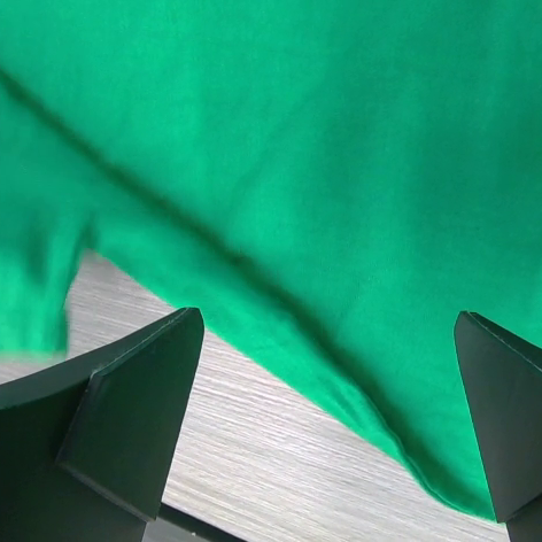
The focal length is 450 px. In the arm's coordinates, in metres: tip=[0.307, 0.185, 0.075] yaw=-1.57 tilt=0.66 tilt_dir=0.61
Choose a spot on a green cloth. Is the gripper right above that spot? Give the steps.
Green cloth: at (338, 169)
Spot straight below the gripper: (380, 265)
Gap right in the image: about -0.021 m
Gap up in the image: about 0.041 m
Image right, in the arm's axes = (cos(yaw), sin(yaw)) = (cos(-1.57), sin(-1.57)) = (0.001, -1.000)
Image up, in the arm's axes = (-sin(yaw), cos(yaw)) = (1.000, 0.001)
Move = gap right * image right + gap up * image up = -0.021 * (0.001, -1.000) + 0.041 * (1.000, 0.001) = (0.041, 0.021) m
New position = tip + move = (0.307, 0.185) + (0.041, 0.021) = (0.348, 0.206) m
Length of the move = sqrt(0.041^2 + 0.021^2) = 0.046 m
Lined up (within 0.02 m)? 0.046 >= 0.02, so no
